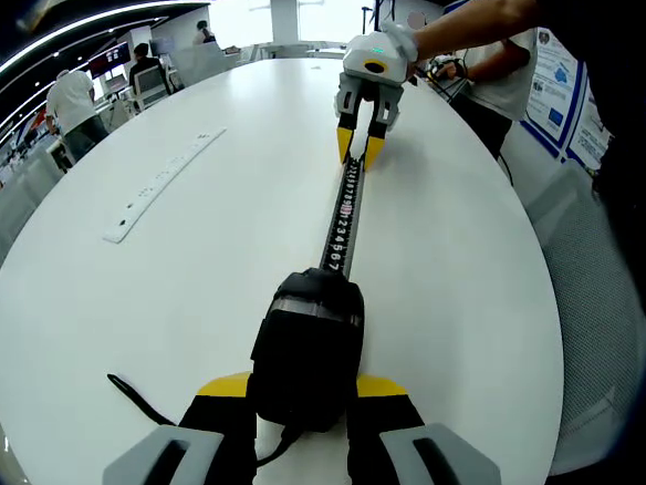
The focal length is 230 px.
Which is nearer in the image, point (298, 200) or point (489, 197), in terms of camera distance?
point (298, 200)

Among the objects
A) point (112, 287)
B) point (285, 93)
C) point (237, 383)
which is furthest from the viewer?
point (285, 93)

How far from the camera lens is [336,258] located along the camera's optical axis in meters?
0.206

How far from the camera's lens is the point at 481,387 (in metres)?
0.136

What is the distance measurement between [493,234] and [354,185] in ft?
0.644

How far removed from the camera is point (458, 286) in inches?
7.82

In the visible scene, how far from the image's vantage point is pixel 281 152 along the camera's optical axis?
1.090ft

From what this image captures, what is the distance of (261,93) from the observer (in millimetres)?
581

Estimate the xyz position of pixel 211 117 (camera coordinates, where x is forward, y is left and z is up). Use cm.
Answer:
(45.6, 25.8, 30.2)

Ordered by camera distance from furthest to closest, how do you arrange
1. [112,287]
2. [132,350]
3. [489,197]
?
1. [489,197]
2. [112,287]
3. [132,350]

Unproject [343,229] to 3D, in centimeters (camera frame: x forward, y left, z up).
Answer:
(22.8, -2.0, 1.2)

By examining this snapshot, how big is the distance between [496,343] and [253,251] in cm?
25.0

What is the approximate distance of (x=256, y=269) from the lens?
0.202 meters

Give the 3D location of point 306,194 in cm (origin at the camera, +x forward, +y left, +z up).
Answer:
(26.9, 1.8, 5.6)

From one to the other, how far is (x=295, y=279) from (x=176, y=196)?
26.1 cm

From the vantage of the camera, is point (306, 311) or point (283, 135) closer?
point (306, 311)

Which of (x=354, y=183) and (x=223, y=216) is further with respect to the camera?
(x=354, y=183)

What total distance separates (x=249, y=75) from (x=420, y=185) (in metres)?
0.984

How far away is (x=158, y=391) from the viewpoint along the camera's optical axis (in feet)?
0.405

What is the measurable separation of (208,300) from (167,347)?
0.056m

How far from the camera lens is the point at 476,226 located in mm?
254

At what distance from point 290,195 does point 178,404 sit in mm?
239

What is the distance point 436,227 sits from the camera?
0.808 feet
